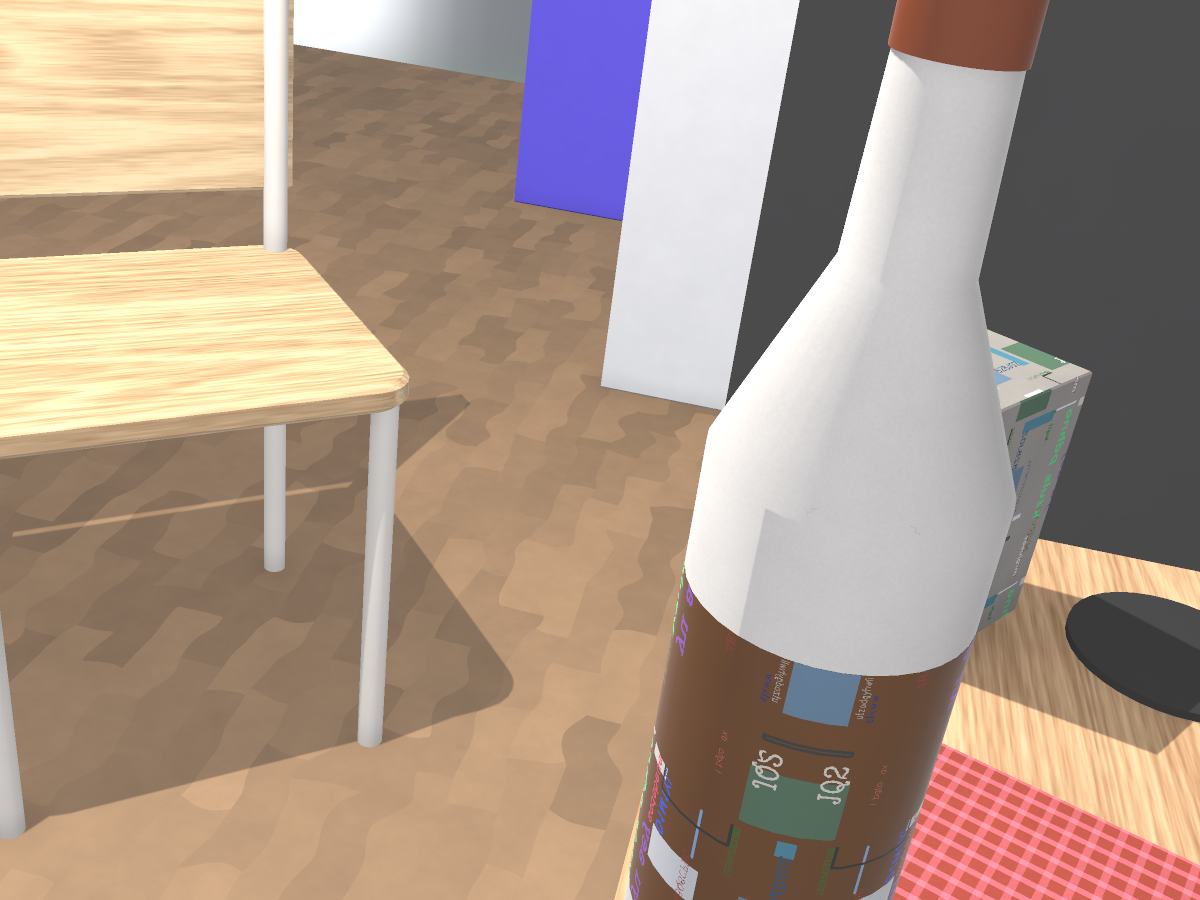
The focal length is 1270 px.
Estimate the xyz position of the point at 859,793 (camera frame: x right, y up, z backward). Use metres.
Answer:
(0.064, -0.085, -0.313)

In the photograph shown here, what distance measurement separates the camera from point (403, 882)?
4.210 ft

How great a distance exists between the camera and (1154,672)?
57.1 centimetres

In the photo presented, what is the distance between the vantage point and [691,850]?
0.336 m

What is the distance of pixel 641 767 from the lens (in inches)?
58.16

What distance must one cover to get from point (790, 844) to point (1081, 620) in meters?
0.336

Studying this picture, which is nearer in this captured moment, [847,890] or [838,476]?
[838,476]

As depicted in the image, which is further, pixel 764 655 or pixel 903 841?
pixel 903 841

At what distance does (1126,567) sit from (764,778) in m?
0.419

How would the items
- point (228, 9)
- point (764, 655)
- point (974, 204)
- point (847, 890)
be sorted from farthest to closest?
point (228, 9) → point (847, 890) → point (764, 655) → point (974, 204)

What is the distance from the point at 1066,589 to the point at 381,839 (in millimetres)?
902

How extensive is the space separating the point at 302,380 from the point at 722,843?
968mm

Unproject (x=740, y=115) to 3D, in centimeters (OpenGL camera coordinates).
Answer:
(23.5, 56.1, -212.6)

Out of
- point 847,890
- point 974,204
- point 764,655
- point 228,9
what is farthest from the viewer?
point 228,9

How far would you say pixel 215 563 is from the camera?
173.8cm

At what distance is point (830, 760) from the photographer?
30.7cm

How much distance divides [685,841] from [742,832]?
0.021 meters

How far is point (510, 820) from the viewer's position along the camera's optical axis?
1.377 meters

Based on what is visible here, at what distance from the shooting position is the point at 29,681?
1.482 m

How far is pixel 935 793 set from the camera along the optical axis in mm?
487

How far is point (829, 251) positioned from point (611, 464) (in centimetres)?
145.3

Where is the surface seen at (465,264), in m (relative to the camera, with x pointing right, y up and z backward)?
(-0.308, 0.425, -2.907)

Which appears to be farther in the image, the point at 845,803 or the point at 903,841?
the point at 903,841
